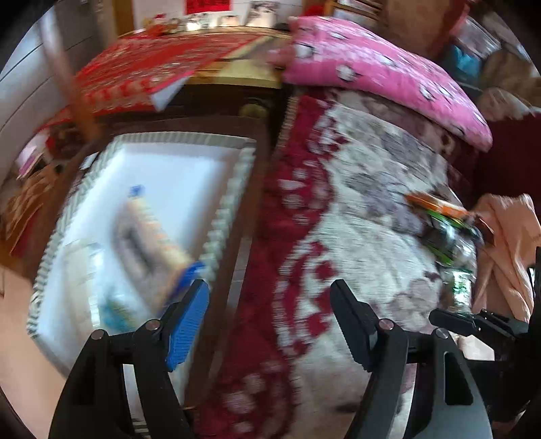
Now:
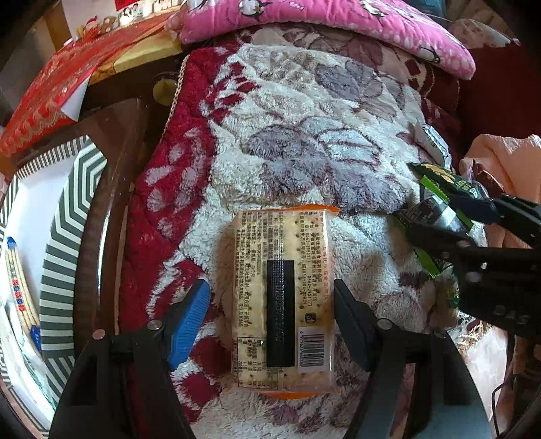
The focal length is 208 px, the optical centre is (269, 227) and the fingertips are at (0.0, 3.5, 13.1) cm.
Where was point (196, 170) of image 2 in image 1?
[323, 189]
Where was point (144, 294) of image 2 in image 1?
[279, 259]
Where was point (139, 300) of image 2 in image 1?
[273, 263]
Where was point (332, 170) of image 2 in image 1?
[396, 207]
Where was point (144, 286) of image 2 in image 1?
[279, 254]
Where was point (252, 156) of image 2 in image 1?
[352, 190]
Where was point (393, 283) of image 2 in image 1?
[420, 274]
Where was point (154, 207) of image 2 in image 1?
[290, 205]
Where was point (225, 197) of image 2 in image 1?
[341, 210]
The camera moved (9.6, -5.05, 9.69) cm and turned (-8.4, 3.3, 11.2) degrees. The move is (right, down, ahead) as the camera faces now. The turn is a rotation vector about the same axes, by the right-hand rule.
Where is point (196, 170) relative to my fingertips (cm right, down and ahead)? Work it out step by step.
Same point in image 1: (323, 189)
Lens distortion: too large to triangulate
Estimated depth ≈ 15.3 cm
Right of the camera ≈ -5.8 cm
Down from the camera ≈ -4.5 cm
From the fingertips = (right, down, depth) - fingertips = (-5.8, -4.5, 15.3) - (0.0, 3.5, 13.1) = (-5.8, -8.0, 2.2) cm
Would closing now pinch that exact spot? no
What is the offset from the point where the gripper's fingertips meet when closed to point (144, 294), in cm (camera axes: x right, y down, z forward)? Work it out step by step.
Same point in image 1: (279, 259)
Lens distortion: too large to triangulate
Estimated depth ≈ 13.0 cm
Right of the camera ≈ -9.4 cm
Down from the camera ≈ 5.1 cm
From the fingertips = (right, down, depth) - fingertips = (-9.4, 5.1, 13.0) - (0.0, 3.5, 13.1) = (-9.4, 1.6, -0.1) cm
Would closing now pinch that exact spot? no
